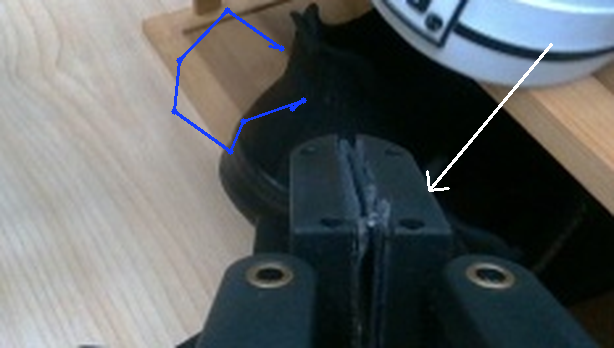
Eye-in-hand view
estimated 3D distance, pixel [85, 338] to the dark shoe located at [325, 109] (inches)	6.3
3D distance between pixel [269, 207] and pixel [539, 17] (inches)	7.0
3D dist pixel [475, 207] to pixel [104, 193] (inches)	7.9
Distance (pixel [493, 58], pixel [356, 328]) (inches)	3.1
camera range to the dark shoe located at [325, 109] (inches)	9.5
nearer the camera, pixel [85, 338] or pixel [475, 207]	pixel [475, 207]
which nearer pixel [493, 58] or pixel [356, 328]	pixel [356, 328]
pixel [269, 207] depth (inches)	11.1
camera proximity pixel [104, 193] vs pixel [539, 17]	pixel [539, 17]
